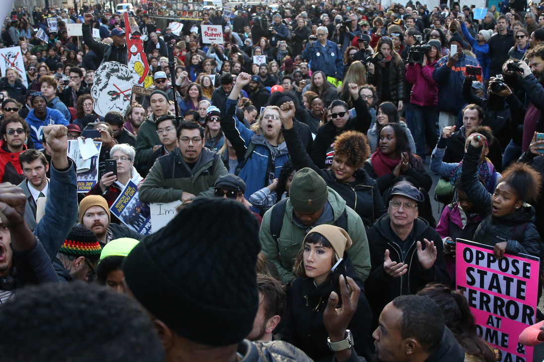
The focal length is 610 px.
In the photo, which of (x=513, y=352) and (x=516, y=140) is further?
(x=516, y=140)

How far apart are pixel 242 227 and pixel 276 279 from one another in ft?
7.37

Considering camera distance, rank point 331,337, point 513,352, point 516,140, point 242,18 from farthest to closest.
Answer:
1. point 242,18
2. point 516,140
3. point 513,352
4. point 331,337

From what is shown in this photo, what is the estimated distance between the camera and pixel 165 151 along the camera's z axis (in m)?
6.47

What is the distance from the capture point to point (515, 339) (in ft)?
12.8

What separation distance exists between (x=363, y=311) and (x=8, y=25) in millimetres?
21707

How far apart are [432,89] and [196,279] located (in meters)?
8.99

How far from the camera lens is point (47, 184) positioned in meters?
5.18

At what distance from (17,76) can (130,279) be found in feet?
32.0

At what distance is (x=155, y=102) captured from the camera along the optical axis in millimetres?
7605

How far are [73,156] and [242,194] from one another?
179cm

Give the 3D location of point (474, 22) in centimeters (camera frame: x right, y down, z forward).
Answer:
(658, -514, 1965)

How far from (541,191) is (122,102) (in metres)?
5.97

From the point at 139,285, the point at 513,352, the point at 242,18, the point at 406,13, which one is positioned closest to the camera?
the point at 139,285

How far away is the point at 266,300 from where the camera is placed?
305 centimetres

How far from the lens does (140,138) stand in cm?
725

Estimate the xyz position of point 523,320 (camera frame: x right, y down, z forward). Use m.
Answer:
(1.67, 0.92, 3.87)

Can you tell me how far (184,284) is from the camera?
138 centimetres

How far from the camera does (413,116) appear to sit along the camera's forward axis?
401 inches

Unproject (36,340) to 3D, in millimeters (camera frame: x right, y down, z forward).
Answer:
(-383, 263, 1018)

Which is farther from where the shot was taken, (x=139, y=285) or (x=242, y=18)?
(x=242, y=18)

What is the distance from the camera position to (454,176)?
5.56m
